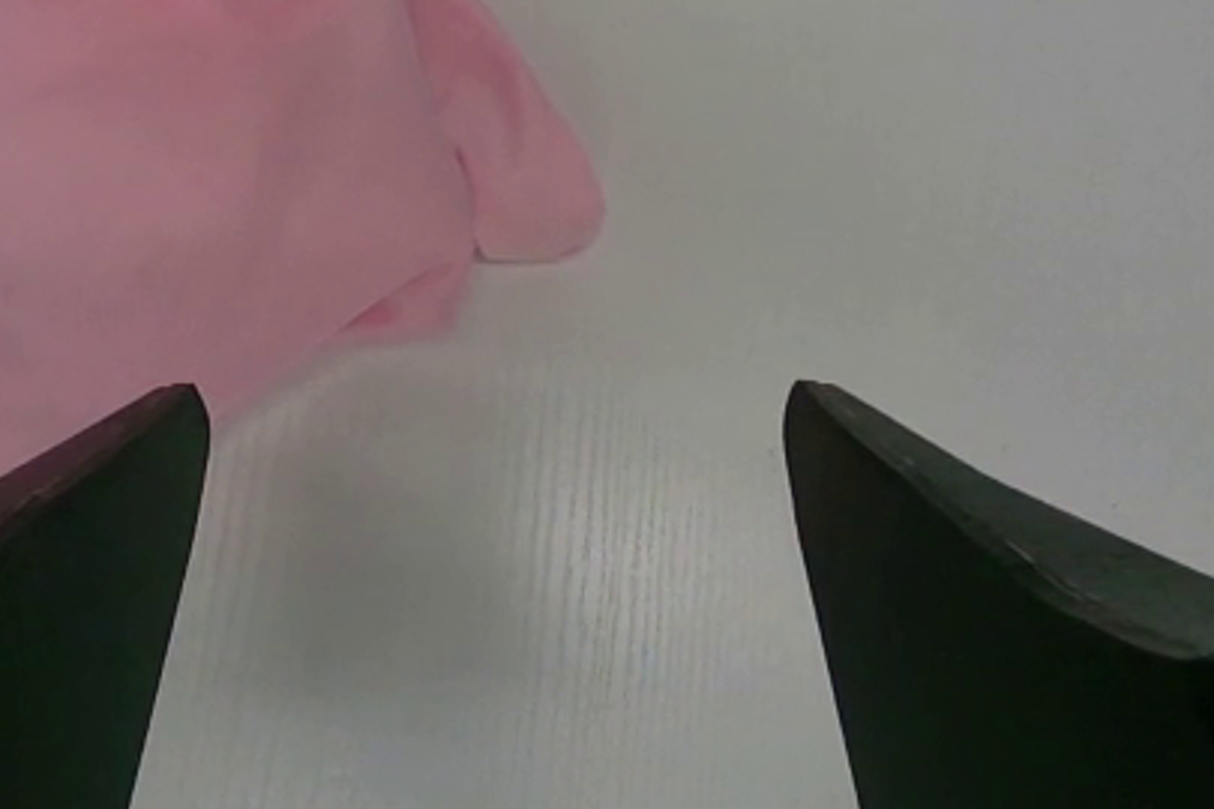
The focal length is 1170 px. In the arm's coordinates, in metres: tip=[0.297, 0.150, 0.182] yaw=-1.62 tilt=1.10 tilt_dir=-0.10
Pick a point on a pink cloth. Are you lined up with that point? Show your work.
Pink cloth: at (73, 94)
Where the gripper would land if it went straight down: (440, 475)
Offset right in the image: about -0.089 m
Offset up in the image: about 0.087 m
Image right, in the arm's axes = (cos(yaw), sin(yaw)) = (cos(-1.62), sin(-1.62)) = (-0.049, -0.999)
Image up, in the arm's axes = (-sin(yaw), cos(yaw)) = (0.999, -0.049)
Move = offset right * image right + offset up * image up = -0.089 * (-0.049, -0.999) + 0.087 * (0.999, -0.049) = (0.091, 0.085) m
Target = tip + move = (0.297, 0.150) + (0.091, 0.085) = (0.388, 0.235) m
Length of the move = sqrt(0.091^2 + 0.085^2) = 0.125 m
Lined up (within 0.02 m)? 0.125 >= 0.02, so no
